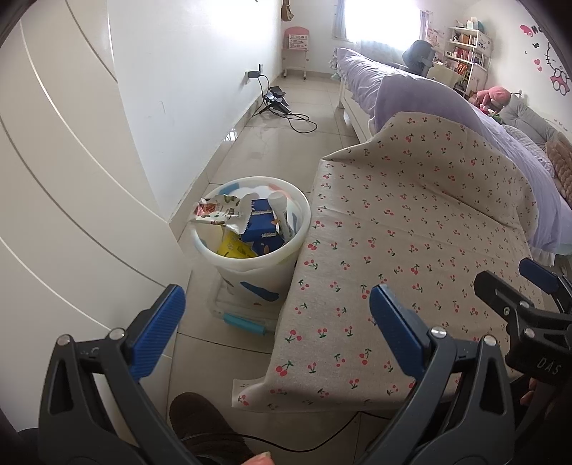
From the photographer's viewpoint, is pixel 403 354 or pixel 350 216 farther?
pixel 350 216

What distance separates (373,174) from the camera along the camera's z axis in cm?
39.8

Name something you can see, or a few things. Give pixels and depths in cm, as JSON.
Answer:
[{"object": "pale tiled floor", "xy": [286, 118], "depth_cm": 136.1}, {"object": "white tube", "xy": [282, 207], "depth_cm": 36.9}, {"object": "white wall", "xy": [186, 89], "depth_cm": 56.8}, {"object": "yellow packet", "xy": [234, 248], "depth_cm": 35.2}]

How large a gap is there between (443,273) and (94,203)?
1.655 ft

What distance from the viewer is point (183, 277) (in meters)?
0.54

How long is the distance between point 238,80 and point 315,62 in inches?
81.21

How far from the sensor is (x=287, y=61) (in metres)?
2.36

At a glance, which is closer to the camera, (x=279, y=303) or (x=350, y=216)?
(x=350, y=216)

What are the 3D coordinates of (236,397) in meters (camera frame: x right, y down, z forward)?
(-0.044, 0.193, 0.186)

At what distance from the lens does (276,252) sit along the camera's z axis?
0.28 meters

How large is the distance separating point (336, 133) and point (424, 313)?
4.005ft

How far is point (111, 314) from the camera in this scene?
0.25m

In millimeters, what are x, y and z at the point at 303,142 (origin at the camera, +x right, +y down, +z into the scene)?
(144, -442, 1127)

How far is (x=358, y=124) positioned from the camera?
3.522ft

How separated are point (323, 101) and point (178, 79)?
59.82 inches

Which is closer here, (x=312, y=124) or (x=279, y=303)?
(x=279, y=303)

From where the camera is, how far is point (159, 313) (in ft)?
0.25

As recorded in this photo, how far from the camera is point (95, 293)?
218 millimetres
